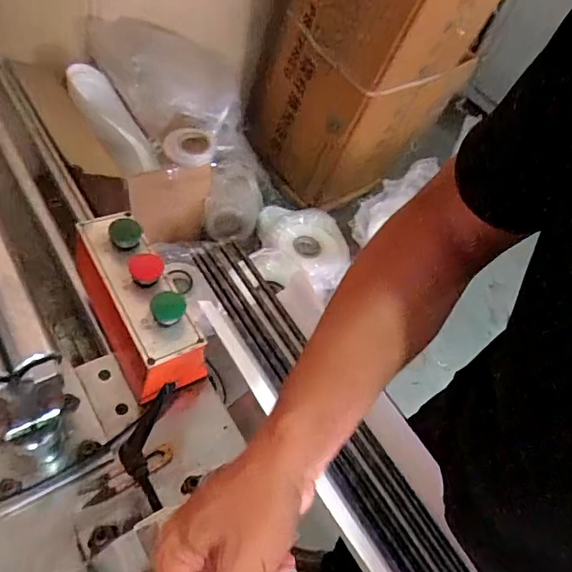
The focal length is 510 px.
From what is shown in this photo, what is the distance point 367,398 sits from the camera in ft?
1.233

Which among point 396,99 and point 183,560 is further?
point 396,99

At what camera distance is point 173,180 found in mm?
1558

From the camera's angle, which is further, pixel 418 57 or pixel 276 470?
pixel 418 57

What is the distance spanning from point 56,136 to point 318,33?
952 millimetres

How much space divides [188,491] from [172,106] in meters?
1.404

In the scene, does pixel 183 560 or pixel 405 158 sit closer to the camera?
pixel 183 560

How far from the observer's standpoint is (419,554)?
1.871 ft

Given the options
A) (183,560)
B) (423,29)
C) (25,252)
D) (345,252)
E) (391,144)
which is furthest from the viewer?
(391,144)

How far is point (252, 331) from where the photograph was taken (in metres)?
0.685

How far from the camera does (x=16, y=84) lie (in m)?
1.134

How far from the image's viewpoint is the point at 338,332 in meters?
0.371

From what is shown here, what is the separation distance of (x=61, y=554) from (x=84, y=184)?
3.440ft

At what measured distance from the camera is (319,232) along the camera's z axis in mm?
1736

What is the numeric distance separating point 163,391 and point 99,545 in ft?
0.569

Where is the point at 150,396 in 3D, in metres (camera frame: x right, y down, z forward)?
(-0.160, 0.131, 0.600)

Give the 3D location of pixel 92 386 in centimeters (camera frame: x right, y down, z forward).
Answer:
(-23.1, 12.0, 60.7)

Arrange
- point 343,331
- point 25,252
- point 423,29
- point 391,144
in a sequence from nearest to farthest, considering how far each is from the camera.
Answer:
1. point 343,331
2. point 25,252
3. point 423,29
4. point 391,144

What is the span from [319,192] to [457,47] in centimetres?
73.4

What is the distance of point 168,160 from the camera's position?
5.519 feet

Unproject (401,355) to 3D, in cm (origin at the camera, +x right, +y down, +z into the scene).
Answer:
(9.0, 5.4, 39.7)

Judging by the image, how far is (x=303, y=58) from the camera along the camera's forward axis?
5.896 ft

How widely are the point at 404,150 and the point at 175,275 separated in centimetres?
117.0
